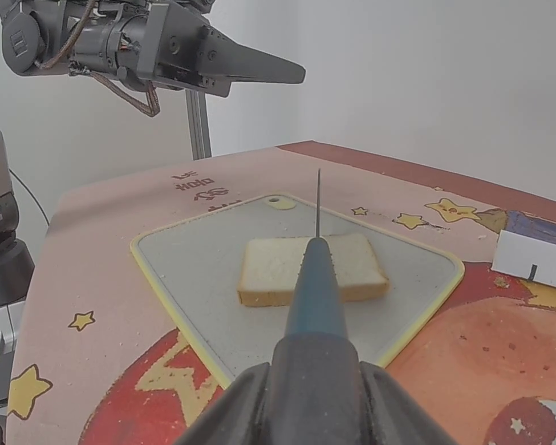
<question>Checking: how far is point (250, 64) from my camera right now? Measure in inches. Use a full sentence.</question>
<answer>The distance from the camera to point (250, 64) is 7.3 in.</answer>
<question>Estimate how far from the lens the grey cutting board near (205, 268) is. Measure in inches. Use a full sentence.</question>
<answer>The depth of the grey cutting board near (205, 268) is 9.5 in.</answer>
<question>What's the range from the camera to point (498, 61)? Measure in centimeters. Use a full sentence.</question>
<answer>The z-distance from the camera to point (498, 61) is 33.7 cm.</answer>
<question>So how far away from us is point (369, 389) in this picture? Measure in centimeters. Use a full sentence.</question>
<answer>Point (369, 389) sits 7.1 cm from the camera.</answer>
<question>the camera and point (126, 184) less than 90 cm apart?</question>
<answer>yes</answer>
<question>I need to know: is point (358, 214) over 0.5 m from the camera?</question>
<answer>no</answer>
